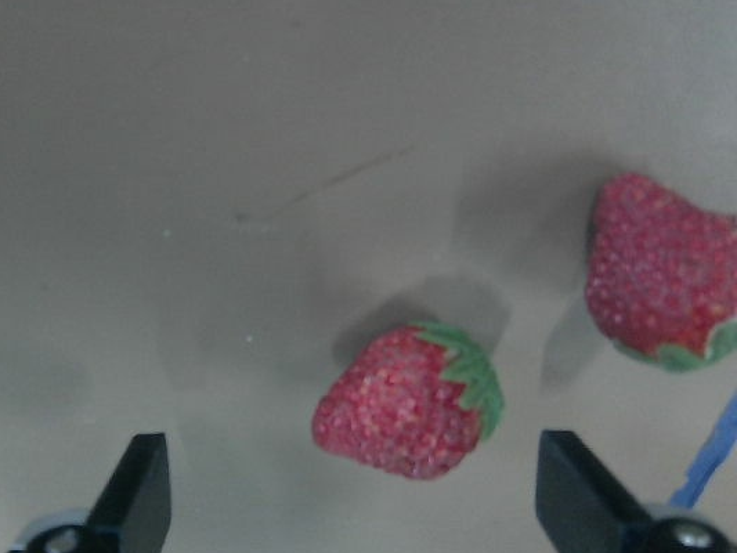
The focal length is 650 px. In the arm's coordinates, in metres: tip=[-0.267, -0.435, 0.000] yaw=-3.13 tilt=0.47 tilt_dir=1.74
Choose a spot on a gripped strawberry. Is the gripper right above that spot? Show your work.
Gripped strawberry: at (419, 398)
Going straight down, the gripper lands at: (348, 427)
Gap right in the image ≈ 0.011 m
Gap up in the image ≈ 0.035 m
Image right, in the arm's axes = (cos(yaw), sin(yaw)) = (cos(-3.13), sin(-3.13)) = (-1.000, -0.012)
Image up, in the arm's axes = (-sin(yaw), cos(yaw)) = (0.012, -1.000)
Move = gap right × image right + gap up × image up = 0.011 × (-1.000, -0.012) + 0.035 × (0.012, -1.000) = (-0.011, -0.035) m
Goal = tip + move = (-0.267, -0.435) + (-0.011, -0.035) = (-0.278, -0.470) m
Distance to move = √((-0.011)² + (-0.035)²) = 0.037 m
Lined up (within 0.02 m)? 0.037 ≥ 0.02, so no
